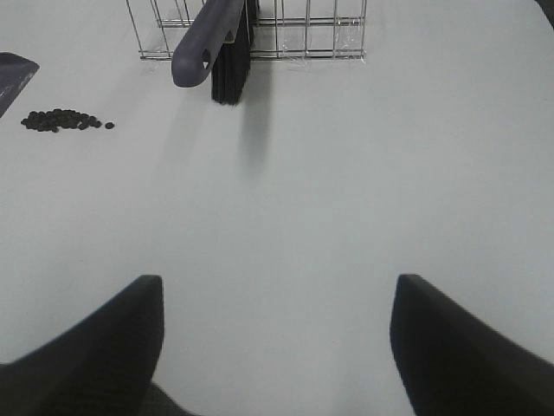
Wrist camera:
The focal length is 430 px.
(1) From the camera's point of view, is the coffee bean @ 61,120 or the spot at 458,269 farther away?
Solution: coffee bean @ 61,120
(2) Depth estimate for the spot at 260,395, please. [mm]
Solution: 318
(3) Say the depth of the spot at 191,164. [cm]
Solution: 46.2
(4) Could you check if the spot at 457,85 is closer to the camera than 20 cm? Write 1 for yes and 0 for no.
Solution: 0
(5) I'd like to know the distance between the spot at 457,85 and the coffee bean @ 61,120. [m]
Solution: 0.471
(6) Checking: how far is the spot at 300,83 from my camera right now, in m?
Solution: 0.538
